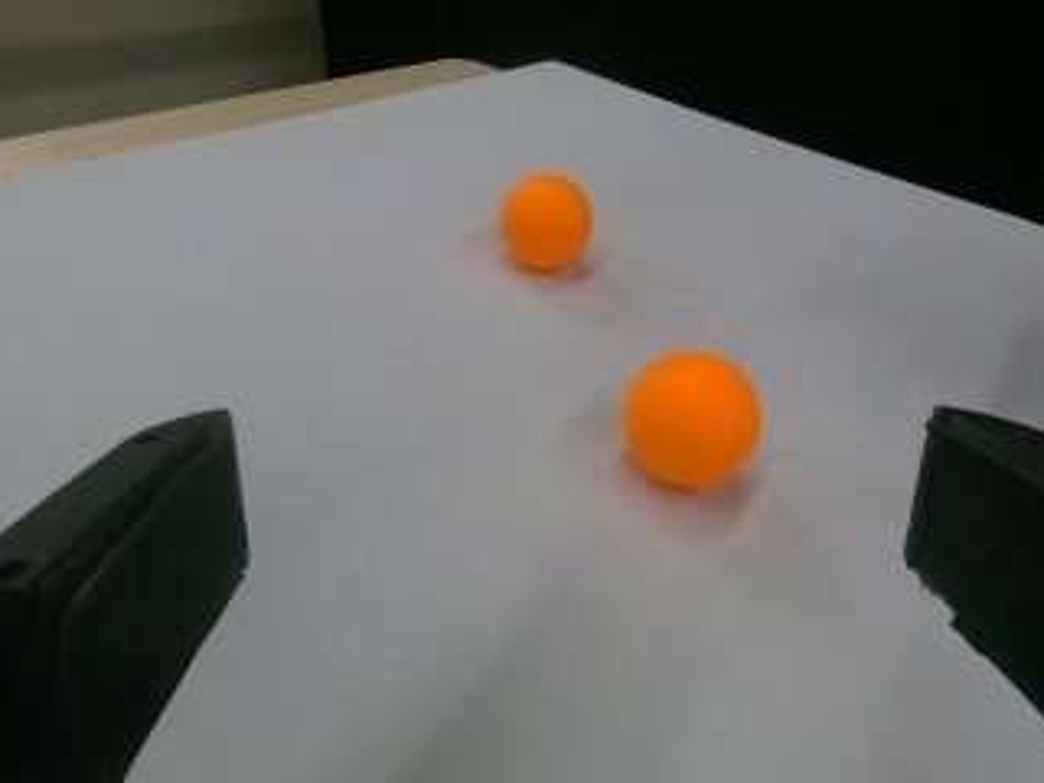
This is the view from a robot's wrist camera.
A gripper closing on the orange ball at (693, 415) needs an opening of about 3.7 cm.
